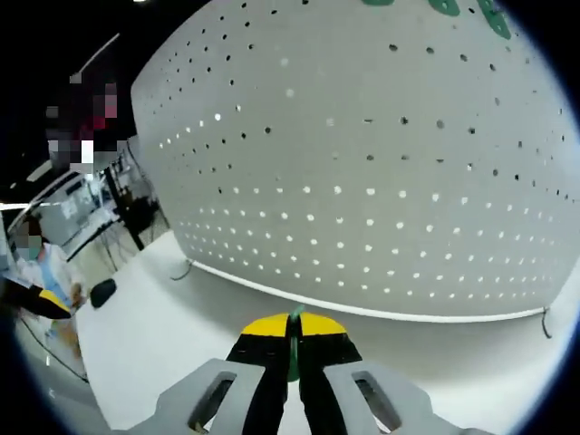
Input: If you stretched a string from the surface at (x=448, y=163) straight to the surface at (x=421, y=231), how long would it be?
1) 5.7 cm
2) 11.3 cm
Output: 1) 5.7 cm
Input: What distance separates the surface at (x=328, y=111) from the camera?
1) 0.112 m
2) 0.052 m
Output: 1) 0.112 m
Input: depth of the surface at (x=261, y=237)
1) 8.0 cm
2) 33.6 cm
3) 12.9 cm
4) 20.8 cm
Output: 4) 20.8 cm
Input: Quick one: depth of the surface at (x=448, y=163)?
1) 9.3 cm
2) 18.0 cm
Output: 1) 9.3 cm
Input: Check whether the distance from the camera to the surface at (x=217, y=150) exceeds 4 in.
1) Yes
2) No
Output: 1) Yes
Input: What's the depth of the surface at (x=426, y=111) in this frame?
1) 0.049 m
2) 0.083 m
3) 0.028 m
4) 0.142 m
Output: 2) 0.083 m
